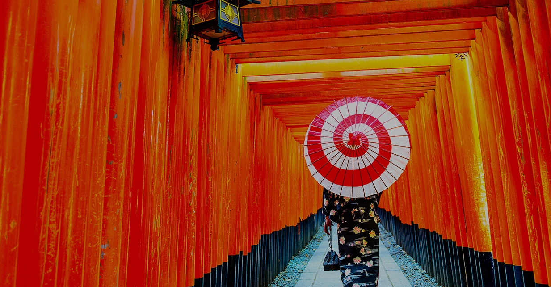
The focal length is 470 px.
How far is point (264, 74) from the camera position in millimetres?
6321

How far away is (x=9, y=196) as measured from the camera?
1.39 meters

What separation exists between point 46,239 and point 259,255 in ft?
19.9

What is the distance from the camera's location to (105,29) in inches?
84.2

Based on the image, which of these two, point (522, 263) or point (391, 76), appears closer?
point (522, 263)

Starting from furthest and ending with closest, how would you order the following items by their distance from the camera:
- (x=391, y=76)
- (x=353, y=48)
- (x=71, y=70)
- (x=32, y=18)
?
(x=391, y=76) > (x=353, y=48) > (x=71, y=70) > (x=32, y=18)

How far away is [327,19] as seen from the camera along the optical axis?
15.0ft

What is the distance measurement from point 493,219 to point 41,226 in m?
4.67

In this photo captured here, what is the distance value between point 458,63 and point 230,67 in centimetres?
276

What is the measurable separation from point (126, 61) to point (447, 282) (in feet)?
22.0

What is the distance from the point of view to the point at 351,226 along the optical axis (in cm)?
600

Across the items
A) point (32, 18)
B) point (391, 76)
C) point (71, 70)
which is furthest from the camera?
point (391, 76)

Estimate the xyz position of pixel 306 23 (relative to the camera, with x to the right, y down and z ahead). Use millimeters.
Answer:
(294, -1164, 4574)

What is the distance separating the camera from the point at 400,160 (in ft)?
18.3

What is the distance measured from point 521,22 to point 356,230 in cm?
309

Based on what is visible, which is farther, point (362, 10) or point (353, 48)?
point (353, 48)

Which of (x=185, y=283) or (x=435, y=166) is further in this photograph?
(x=435, y=166)

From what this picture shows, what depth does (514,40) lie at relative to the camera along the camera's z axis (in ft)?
13.1

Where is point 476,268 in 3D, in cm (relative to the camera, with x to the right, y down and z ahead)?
(240, 150, 583)

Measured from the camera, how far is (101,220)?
84.4 inches

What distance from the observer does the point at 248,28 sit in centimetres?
457

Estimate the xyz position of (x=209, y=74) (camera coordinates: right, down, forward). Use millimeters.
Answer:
(-631, -656, 4431)

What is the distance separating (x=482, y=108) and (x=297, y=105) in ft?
15.4
